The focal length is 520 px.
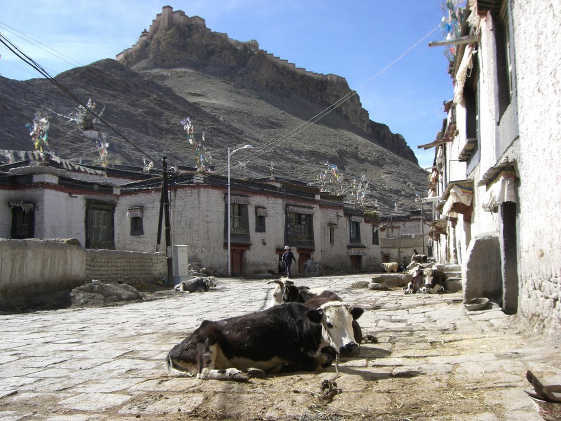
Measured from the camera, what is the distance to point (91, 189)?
2816 centimetres

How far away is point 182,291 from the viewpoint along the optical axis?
1928 cm

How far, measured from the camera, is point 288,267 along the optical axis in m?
25.5

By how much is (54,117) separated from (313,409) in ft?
238

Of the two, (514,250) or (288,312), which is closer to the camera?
(288,312)

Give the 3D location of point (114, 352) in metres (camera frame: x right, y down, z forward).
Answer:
(-2.15, 1.85, 6.80)

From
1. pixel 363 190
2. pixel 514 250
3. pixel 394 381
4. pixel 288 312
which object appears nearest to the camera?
pixel 394 381

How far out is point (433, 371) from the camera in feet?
16.1

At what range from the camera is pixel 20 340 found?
8.13 m

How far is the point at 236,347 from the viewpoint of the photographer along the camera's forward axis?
217 inches

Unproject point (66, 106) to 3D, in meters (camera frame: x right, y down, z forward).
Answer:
(-30.76, -15.01, 75.31)

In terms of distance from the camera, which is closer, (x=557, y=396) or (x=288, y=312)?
(x=557, y=396)

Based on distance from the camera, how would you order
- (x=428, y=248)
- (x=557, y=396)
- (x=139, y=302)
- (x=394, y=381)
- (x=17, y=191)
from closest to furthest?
(x=557, y=396), (x=394, y=381), (x=139, y=302), (x=17, y=191), (x=428, y=248)

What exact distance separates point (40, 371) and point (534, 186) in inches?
246

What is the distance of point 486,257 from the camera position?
9070 mm

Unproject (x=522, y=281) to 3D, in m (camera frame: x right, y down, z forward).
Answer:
(3.40, 1.00, 7.36)

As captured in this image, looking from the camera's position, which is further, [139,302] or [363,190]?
[363,190]

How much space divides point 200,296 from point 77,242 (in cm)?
424

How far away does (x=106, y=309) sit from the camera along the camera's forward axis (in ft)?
43.8

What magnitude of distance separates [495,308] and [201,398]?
5958mm

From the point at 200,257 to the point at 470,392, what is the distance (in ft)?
88.6

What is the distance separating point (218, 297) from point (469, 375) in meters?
12.3

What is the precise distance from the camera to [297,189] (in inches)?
1555
